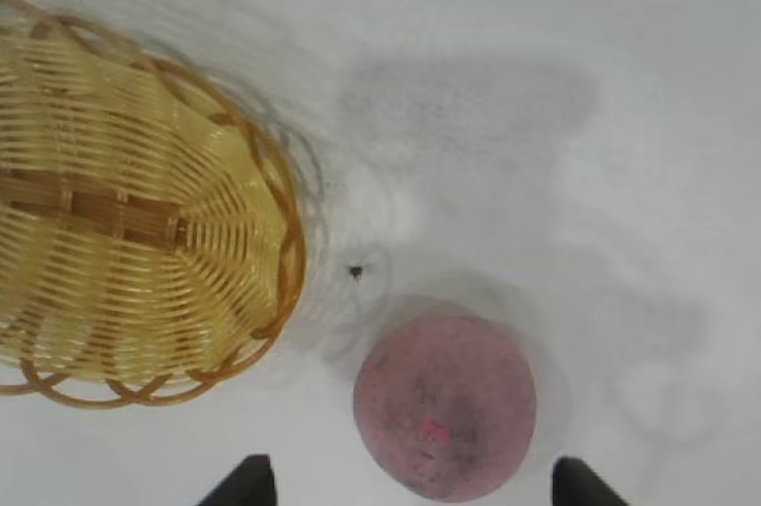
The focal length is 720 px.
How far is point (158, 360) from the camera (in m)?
0.257
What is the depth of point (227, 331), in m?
0.255
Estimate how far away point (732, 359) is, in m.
0.270
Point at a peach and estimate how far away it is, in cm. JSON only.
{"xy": [445, 406], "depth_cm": 22.6}
